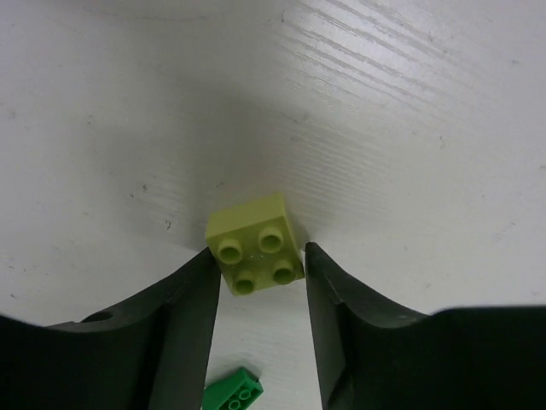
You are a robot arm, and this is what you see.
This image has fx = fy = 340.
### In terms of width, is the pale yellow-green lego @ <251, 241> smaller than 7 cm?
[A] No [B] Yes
[B]

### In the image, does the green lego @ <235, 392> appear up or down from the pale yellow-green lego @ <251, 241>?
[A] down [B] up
[A]

